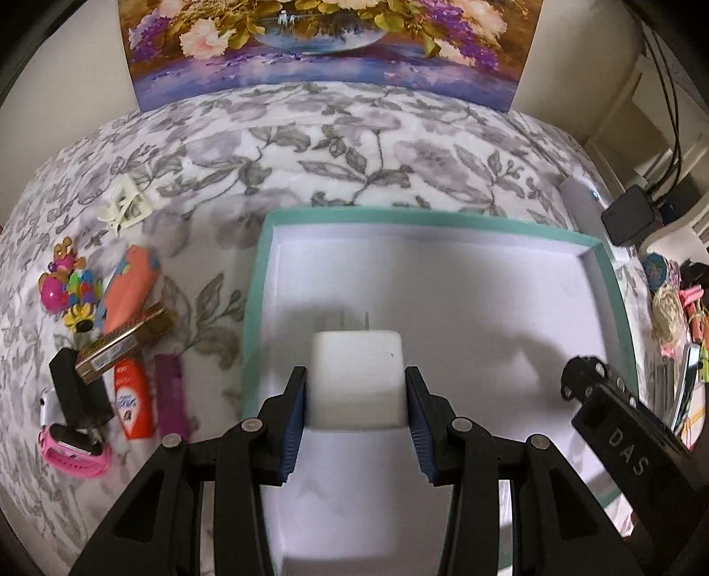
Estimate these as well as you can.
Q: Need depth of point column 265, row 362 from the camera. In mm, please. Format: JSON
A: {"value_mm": 147}
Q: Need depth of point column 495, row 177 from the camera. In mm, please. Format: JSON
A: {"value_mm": 223}
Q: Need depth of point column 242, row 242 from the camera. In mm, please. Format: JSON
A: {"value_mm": 179}
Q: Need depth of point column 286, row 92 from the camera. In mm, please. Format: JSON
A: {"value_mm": 260}
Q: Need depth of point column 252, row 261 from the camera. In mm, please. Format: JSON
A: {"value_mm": 174}
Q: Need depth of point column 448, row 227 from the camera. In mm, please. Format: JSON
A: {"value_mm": 173}
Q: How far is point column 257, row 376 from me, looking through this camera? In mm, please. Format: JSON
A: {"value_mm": 129}
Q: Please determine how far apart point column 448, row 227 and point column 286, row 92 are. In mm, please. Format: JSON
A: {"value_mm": 278}
